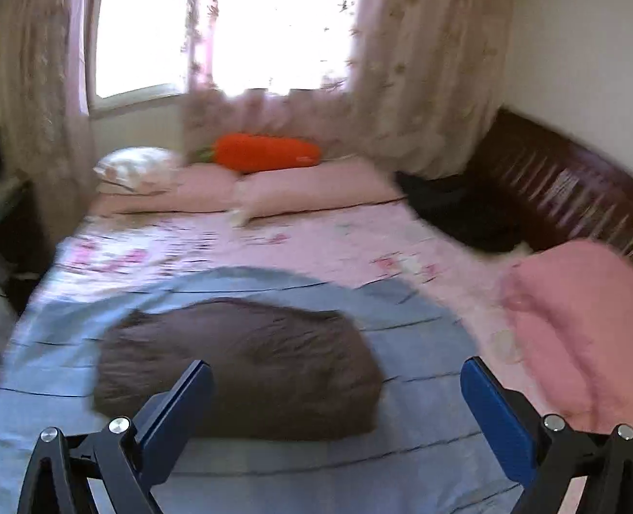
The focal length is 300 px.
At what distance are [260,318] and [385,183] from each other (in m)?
0.95

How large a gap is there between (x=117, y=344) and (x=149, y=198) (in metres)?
0.74

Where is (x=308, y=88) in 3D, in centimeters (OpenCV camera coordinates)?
(-5.1, -77.8, 122.3)

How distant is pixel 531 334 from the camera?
635 millimetres

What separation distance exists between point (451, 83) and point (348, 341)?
1.39 m

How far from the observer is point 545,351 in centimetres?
57.4

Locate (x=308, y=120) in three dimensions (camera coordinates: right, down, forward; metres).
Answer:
(-0.046, -0.653, 1.321)

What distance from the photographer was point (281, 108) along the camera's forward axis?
1267mm

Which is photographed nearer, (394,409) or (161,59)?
(394,409)

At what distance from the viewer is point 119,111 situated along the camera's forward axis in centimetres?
113.1

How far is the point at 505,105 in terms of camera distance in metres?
1.26

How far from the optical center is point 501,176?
1.30 m

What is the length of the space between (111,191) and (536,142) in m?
1.97

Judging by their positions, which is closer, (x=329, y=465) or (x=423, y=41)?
(x=329, y=465)

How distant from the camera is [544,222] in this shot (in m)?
1.04

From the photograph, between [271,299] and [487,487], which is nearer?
[487,487]

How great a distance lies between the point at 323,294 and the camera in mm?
798
